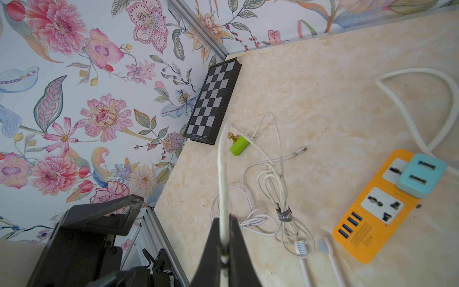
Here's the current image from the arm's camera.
Input: Suppose a radar at the camera lens pinged once. Would the echo off the plug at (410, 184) arrive after the echo off the green cylinder at (241, 142)?
Output: no
Input: Answer true or false: the plug is to the right of the green cylinder at (241, 142).
Output: true
Input: If the arm reached for the image centre instead of the orange power strip, which way would it need to shift to reach the orange power strip, right or left?
Output: right
Input: Camera's view: is leftward or rightward the way to push the orange power strip so it ends up touching the green cylinder at (241, 142)?
Output: leftward
Input: Would a stick that only spans the distance from the camera to the orange power strip be long enough to touch the green cylinder at (241, 142) from the camera?
Output: no
